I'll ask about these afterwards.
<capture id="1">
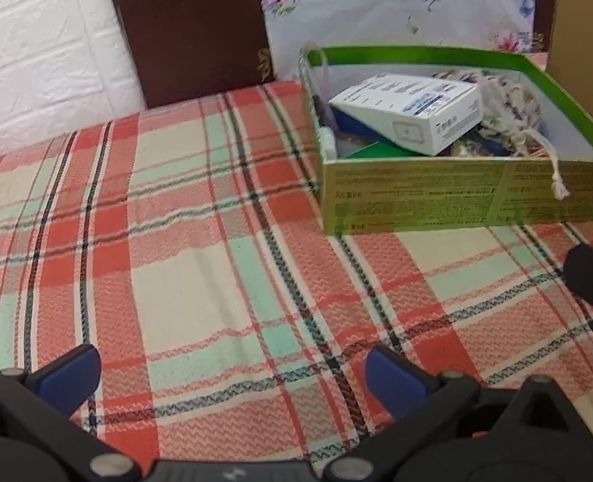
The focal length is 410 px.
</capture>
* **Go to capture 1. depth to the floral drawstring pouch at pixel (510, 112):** 0.292 metres
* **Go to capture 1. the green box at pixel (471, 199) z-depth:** 0.281 metres
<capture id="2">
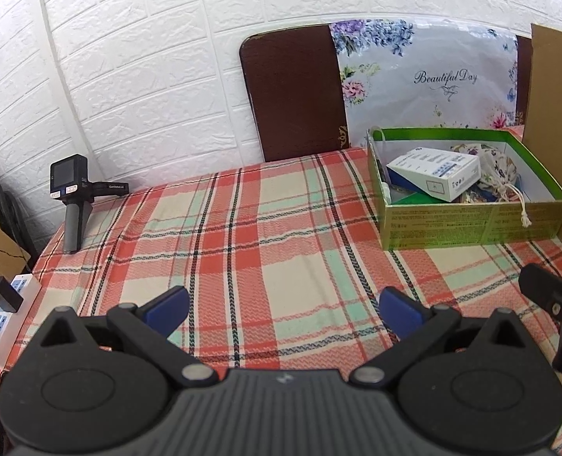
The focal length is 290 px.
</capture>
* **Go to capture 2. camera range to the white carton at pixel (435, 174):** 0.305 metres
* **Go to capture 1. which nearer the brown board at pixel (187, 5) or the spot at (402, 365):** The spot at (402, 365)
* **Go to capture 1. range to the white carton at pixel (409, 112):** 0.280 metres
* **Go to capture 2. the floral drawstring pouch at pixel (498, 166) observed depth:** 0.296 metres
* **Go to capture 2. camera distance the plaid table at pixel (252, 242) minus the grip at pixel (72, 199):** -0.060 metres
